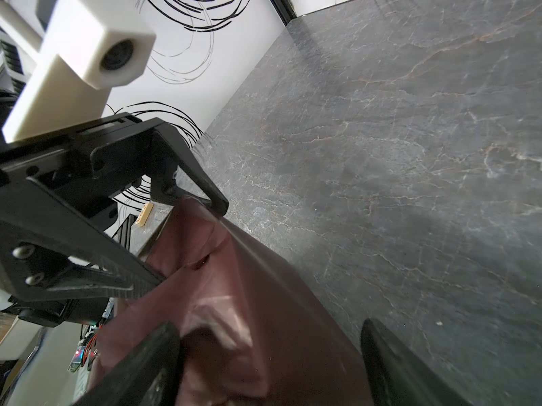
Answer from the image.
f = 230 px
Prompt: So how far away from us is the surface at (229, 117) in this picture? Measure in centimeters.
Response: About 56.4 cm

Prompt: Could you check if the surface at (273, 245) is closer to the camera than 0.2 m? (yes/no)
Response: No

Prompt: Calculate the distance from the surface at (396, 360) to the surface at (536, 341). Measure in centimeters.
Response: About 11.0 cm

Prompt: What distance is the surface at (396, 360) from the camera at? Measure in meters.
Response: About 0.072 m

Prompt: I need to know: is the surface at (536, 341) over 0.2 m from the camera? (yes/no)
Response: No

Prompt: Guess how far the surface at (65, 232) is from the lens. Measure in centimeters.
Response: About 10.0 cm

